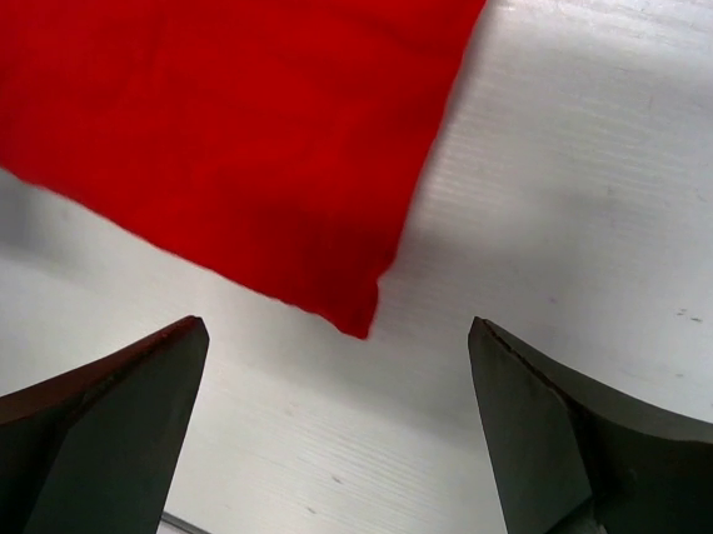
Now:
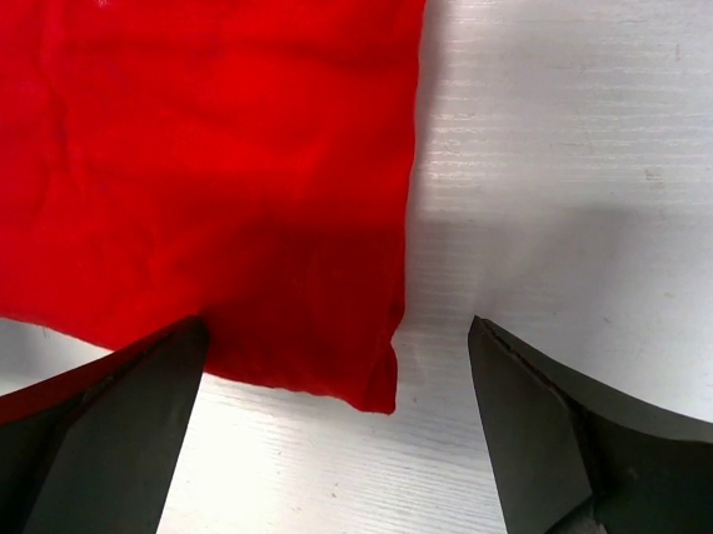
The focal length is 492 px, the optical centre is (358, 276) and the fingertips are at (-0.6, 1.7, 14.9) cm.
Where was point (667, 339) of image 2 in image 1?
[597, 324]
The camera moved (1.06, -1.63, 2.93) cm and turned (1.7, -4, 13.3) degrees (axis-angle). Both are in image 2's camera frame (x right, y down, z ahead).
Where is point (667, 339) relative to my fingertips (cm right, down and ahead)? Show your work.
Match in image 1: (597, 324)
Lens distortion: small
Without the rotation = (597, 324) rotated by (-1.7, 4, -13.3) degrees = (648, 278)
Parallax in y = 278 - 339 = -61 px
Pixels from centre = 278 - 276 = 2 px
Depth = (focal length * move down - pixels from centre * move ahead) / parallax = (492 * (-1.63) - 2 * 2.93) / (-61) = (-801.96 - 5.86) / (-61) = -807.82 / (-61) = 13.2 cm
Right of the camera = (x - centre x) * depth / focal length = (667 - 358) * 13.2 / 492 = 8.3 cm
Down from the camera = (y - centre y) * depth / focal length = (339 - 276) * 13.2 / 492 = 1.7 cm
From the fingertips = (right, down, depth) - fingertips = (8.3, 1.7, 13.2) - (-0.6, 1.7, 14.9) = (8.9, 0.0, -1.7) cm
Would closing now pinch that exact spot? no
